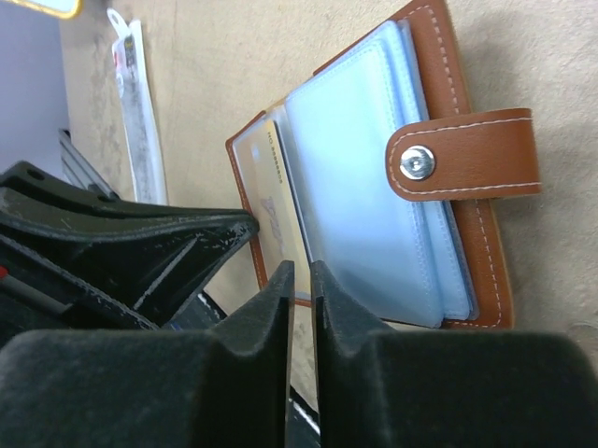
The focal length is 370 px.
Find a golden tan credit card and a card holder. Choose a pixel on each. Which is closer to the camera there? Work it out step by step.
Golden tan credit card: at (258, 153), depth ≈ 18.0 cm
Card holder: at (472, 147), depth ≈ 9.0 cm
Comparison: 9.0 < 18.0
Answer: card holder
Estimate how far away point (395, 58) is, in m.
0.106
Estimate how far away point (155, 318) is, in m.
0.202
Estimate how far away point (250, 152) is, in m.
0.189
